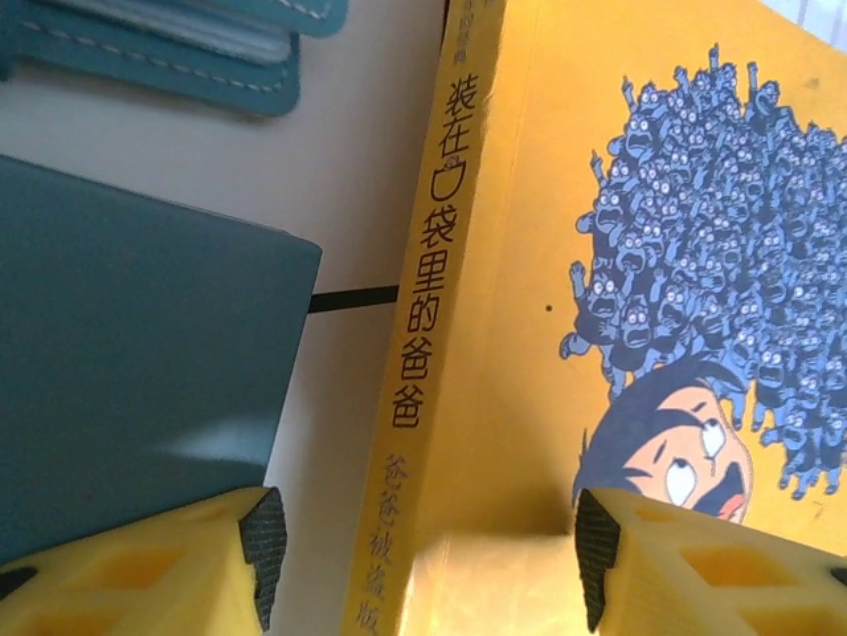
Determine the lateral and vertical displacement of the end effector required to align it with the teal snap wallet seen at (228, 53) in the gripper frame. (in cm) left by 3.1, then up by 7.4
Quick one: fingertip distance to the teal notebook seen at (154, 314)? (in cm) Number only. 5.6
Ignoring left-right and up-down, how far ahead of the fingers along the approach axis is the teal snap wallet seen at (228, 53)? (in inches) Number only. 0.8
